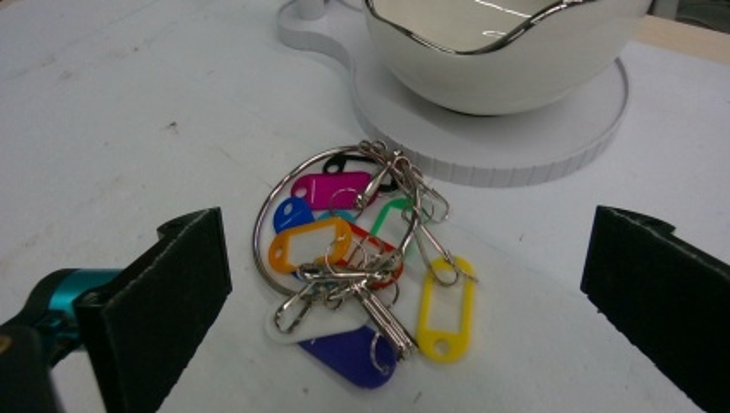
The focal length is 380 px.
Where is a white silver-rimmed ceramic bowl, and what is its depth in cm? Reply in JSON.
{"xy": [493, 55], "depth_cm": 14.9}
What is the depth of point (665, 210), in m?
0.18
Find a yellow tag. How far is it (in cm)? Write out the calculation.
Position in the image: (441, 345)
Opposite edges: (421, 307), (470, 311)
Size in the image = √((470 - 421)² + (311 - 307)²) = 49 px
Actual size ≈ 2.1 cm
Distance from the camera = focal length · actual size / size in the image = 380 · 2.1 / 49 = 16.3 cm
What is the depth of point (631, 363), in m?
0.15
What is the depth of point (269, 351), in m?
0.16
